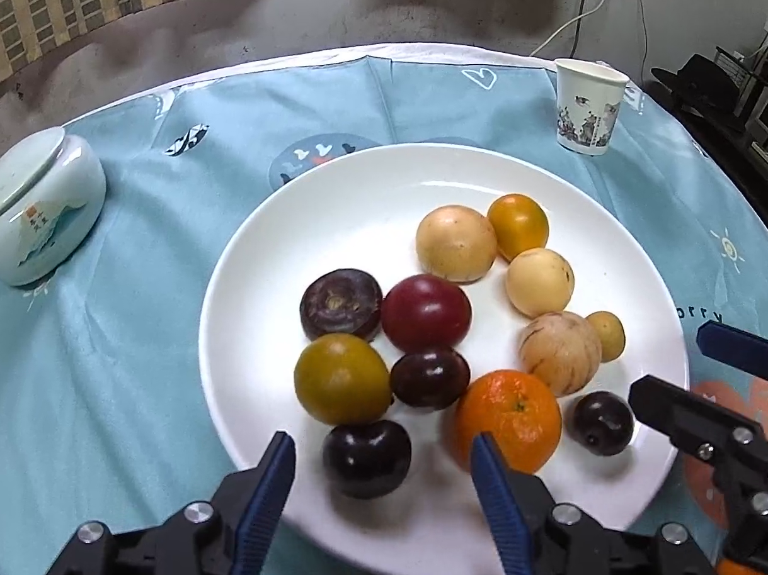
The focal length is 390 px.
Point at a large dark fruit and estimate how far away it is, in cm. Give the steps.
Location: (368, 458)
Edges: (325, 466), (410, 455)
Size in the image = √((410 - 325)² + (466 - 455)²) = 86 px
Actual size ≈ 3.3 cm
Distance = focal length × actual size / size in the image = 390 × 3.3 / 86 = 15.0 cm
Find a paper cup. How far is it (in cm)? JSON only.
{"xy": [589, 89], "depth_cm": 24.1}
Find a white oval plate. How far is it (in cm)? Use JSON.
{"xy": [355, 211], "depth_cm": 22.9}
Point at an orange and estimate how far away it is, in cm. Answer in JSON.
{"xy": [508, 404], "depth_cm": 13.9}
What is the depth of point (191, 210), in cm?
24.3
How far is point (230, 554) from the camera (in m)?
0.07
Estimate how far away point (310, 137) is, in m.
0.29
